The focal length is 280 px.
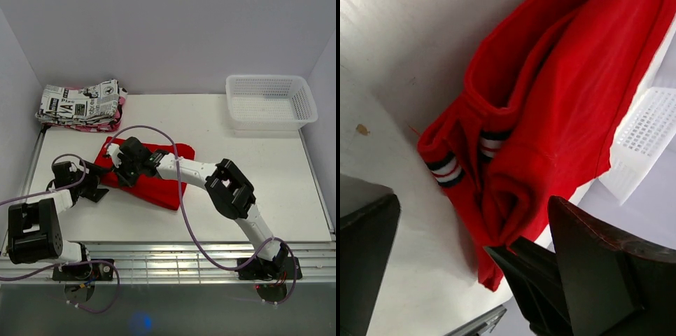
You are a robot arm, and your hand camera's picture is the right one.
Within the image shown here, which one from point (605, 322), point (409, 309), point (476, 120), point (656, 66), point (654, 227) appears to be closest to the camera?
point (605, 322)

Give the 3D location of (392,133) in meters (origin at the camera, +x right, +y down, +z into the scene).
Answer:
(-0.053, -0.016, 0.122)

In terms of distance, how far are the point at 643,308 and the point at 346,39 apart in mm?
113

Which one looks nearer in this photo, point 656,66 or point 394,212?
point 394,212

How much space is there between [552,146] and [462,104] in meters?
0.044

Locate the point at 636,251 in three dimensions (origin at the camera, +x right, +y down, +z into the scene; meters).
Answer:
(0.034, 0.022, 0.076)

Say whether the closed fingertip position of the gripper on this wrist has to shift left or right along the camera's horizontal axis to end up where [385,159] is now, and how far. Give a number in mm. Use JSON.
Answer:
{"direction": "left", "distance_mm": 39}

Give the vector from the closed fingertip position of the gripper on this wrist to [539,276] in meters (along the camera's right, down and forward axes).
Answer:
(0.040, 0.052, 0.031)

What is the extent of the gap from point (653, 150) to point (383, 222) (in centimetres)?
62.0

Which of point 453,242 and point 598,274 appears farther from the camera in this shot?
point 453,242

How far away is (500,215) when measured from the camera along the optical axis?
16.4cm

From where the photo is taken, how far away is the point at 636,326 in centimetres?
7.1

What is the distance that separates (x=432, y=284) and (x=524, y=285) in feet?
0.366

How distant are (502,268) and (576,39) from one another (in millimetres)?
155

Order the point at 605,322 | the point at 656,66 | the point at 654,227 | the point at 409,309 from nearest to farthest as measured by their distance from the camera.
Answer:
the point at 605,322
the point at 409,309
the point at 656,66
the point at 654,227

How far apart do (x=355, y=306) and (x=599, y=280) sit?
0.285ft

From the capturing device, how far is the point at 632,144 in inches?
25.39

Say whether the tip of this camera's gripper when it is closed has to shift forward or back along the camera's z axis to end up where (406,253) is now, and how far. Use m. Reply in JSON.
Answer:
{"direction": "forward", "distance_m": 0.042}

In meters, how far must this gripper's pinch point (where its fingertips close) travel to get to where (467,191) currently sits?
0.012

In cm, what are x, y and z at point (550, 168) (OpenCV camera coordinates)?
(1.9, 0.0, 12.5)

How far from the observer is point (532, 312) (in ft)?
0.676

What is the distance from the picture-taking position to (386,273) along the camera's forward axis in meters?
0.182

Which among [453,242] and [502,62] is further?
[453,242]

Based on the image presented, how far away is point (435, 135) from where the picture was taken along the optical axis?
12.3 centimetres

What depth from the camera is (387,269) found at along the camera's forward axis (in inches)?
7.12

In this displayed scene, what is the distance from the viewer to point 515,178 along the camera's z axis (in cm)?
12.6

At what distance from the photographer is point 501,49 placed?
12.8 cm
